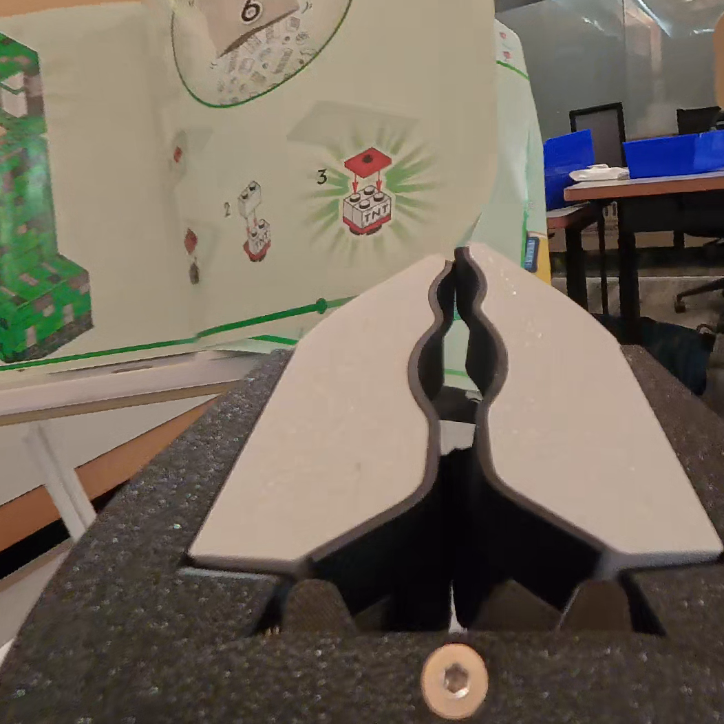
distance from camera to the surface at [555, 122]?
Answer: approx. 3.368 meters
Can you tell me whether the surface at [241, 443] or the surface at [31, 575] is closer to the camera?
Answer: the surface at [241, 443]
Please determine whether the surface at [677, 604] is closer to the camera than the surface at [256, 216].
Answer: yes
Which is nearest the camera out of the surface at [652, 132] and the surface at [292, 408]?
Answer: the surface at [292, 408]
I'm wondering how far the surface at [292, 408] is from the surface at [652, 132].
Answer: approx. 3.742 meters
